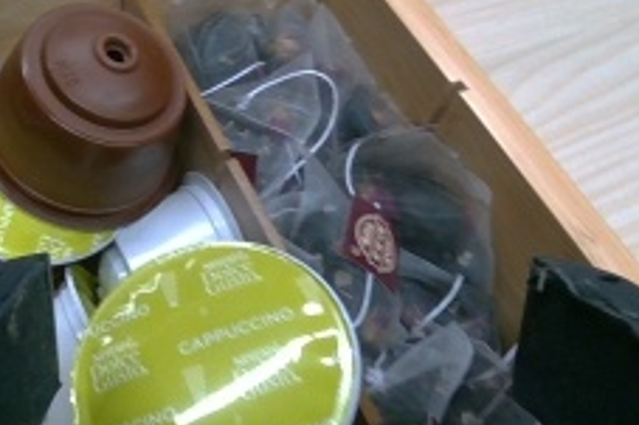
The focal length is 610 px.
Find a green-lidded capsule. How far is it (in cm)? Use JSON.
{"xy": [218, 378], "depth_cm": 11.0}
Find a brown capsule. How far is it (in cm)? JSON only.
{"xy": [80, 113], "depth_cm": 12.9}
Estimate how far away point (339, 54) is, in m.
0.178
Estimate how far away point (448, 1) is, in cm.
30.1
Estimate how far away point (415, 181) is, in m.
0.162
